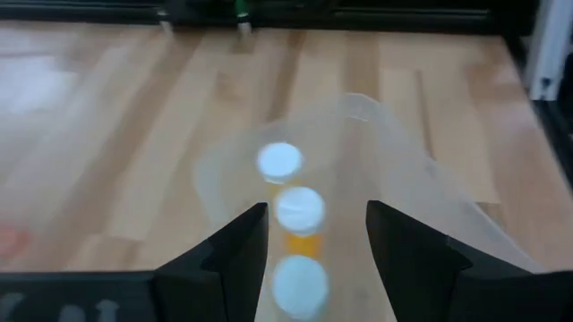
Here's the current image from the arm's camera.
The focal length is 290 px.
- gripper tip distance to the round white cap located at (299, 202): 0.05 m
